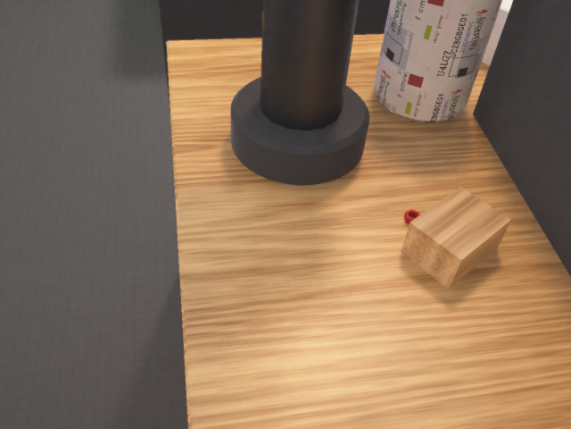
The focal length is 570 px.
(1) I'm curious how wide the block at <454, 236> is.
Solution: About 48 millimetres.
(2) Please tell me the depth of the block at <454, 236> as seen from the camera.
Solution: About 338 millimetres.
